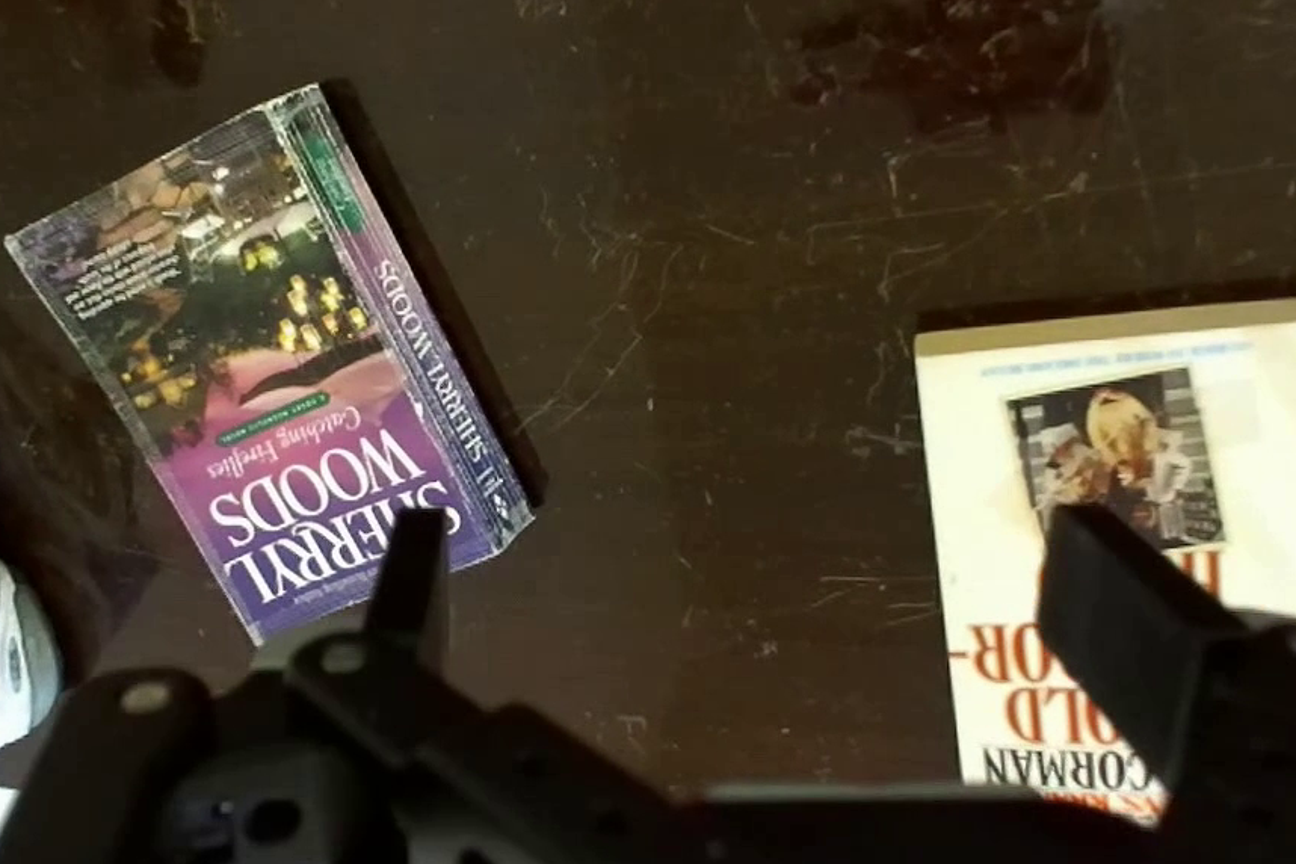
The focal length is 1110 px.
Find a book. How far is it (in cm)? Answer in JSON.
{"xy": [224, 280], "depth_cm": 36.7}
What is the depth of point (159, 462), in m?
0.390
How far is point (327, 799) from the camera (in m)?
0.114
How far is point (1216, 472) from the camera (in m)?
0.315
